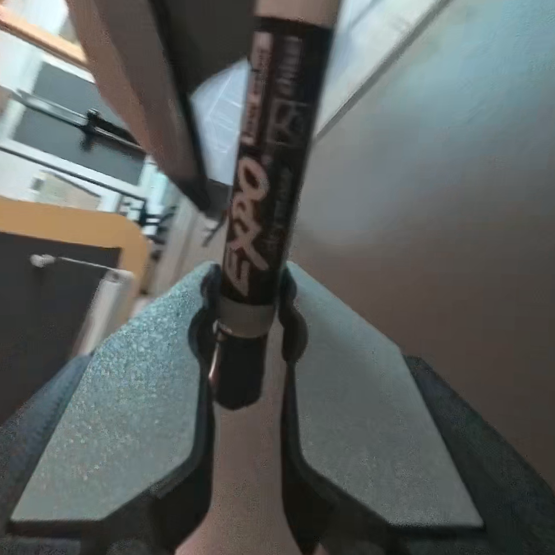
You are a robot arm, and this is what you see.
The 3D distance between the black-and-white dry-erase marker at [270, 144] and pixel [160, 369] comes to 5 centimetres.
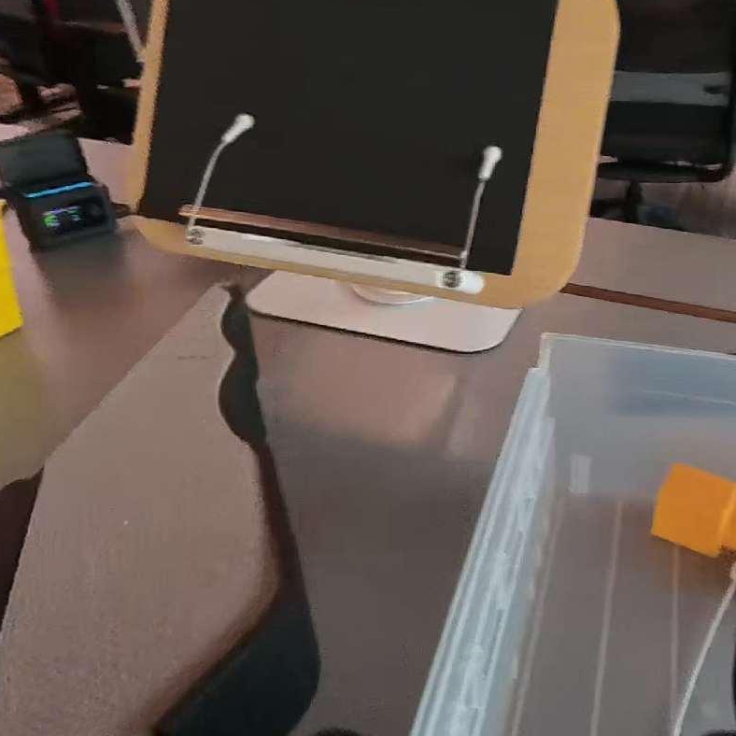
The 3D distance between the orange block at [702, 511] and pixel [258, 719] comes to 36 centimetres.
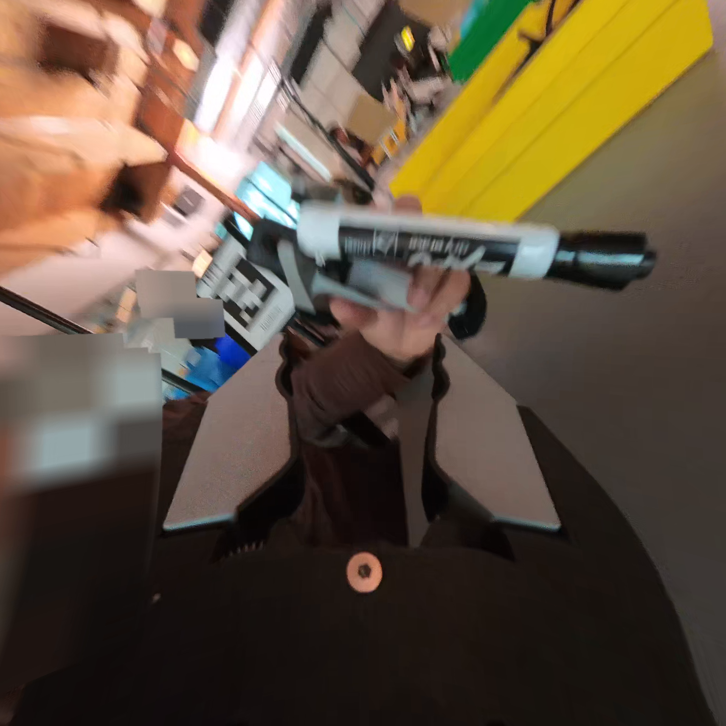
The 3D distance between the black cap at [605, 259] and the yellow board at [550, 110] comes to 27 centimetres.
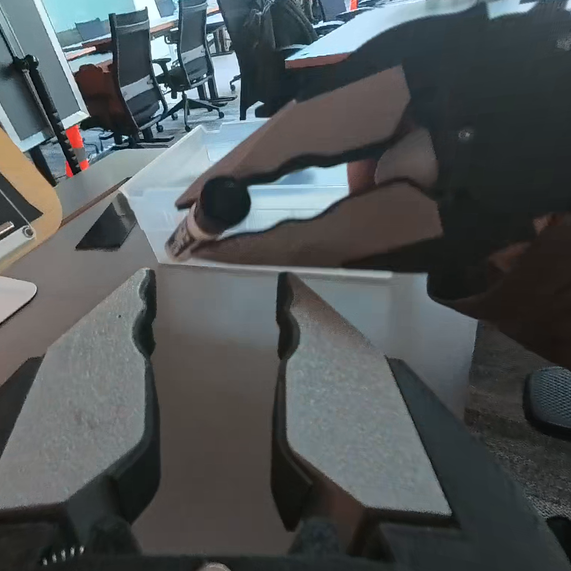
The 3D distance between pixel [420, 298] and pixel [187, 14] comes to 383 centimetres.
